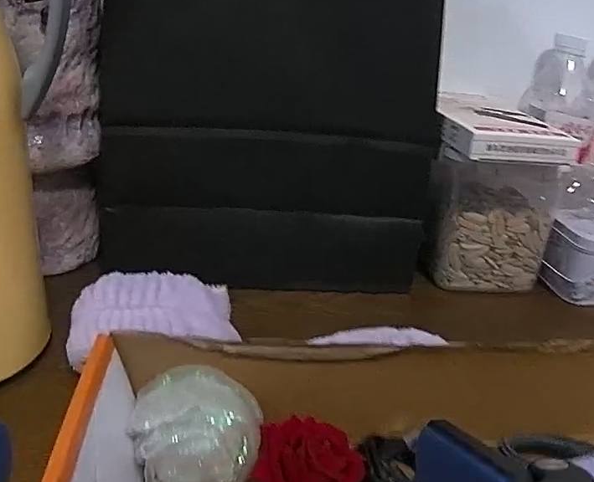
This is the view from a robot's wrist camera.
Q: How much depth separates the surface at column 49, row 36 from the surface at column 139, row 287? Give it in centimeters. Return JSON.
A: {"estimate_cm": 5.7}
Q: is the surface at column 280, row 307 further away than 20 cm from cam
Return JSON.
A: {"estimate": true}
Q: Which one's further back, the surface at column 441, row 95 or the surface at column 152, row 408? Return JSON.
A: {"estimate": "surface at column 441, row 95"}
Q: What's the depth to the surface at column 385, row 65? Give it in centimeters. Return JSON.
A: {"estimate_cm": 44.5}
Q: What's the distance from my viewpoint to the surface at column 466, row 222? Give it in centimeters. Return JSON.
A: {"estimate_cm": 49.3}
